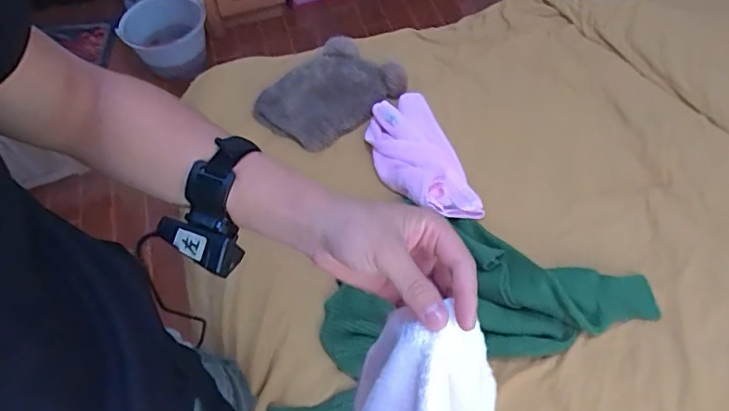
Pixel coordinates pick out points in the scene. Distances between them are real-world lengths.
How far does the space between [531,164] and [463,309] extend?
889 millimetres

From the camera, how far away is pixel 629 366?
868 mm

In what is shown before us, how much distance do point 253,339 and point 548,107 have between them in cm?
81.8

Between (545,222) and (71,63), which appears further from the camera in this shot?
(545,222)

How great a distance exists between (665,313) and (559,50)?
673 millimetres

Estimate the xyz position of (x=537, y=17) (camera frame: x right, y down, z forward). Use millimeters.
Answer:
(423, -458, 1333)

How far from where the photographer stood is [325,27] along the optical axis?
6.953 feet

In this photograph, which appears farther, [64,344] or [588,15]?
[588,15]

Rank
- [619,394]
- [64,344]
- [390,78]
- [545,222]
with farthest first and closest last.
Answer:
[390,78], [545,222], [619,394], [64,344]

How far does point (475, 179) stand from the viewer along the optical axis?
1.178 meters

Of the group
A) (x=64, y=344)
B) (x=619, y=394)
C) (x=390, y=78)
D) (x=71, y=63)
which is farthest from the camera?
(x=390, y=78)

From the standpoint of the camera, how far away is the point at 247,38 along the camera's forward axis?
211.0 cm

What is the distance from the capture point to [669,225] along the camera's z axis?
100.5cm

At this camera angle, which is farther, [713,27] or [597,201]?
[713,27]

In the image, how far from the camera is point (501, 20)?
1.337 metres

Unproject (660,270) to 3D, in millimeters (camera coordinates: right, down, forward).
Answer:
(516, 114, 954)

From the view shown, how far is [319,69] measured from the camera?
3.954 feet

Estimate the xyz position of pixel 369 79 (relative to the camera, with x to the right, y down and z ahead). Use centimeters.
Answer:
(1.2, -28.2, 122.3)

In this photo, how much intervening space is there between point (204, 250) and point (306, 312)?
0.571 metres

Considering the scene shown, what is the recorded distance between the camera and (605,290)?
917 mm

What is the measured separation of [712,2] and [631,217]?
65.9 centimetres

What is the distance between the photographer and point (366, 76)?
122.3cm

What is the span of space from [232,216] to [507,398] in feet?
1.975
